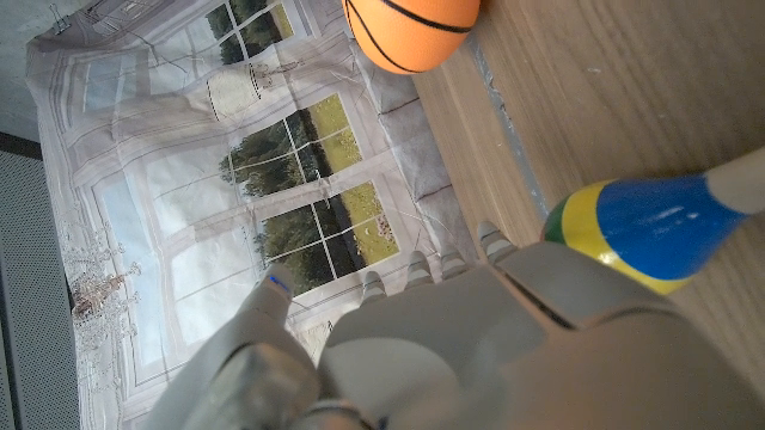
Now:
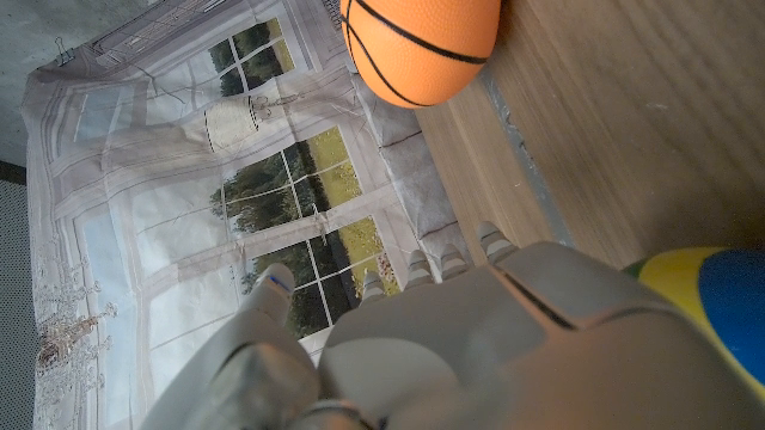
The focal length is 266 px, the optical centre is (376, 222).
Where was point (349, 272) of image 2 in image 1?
[351, 232]
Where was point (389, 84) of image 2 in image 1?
[384, 53]
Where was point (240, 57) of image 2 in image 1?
[238, 24]
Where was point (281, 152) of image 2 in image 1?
[284, 120]
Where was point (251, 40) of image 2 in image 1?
[248, 4]
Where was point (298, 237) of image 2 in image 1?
[303, 200]
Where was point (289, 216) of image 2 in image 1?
[294, 182]
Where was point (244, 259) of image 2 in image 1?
[254, 221]
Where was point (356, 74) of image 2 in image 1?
[354, 40]
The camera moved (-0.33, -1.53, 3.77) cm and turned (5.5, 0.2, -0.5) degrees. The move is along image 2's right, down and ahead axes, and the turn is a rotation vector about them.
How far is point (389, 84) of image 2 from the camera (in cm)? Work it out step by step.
In image 1: (384, 53)
Lens distortion: small, but non-square pixels can throw off triangulation
Depth by eye ≈ 19.8 cm
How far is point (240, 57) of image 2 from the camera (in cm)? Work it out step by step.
In image 1: (238, 24)
Lens distortion: small, but non-square pixels can throw off triangulation
Depth by eye ≈ 65.2 cm
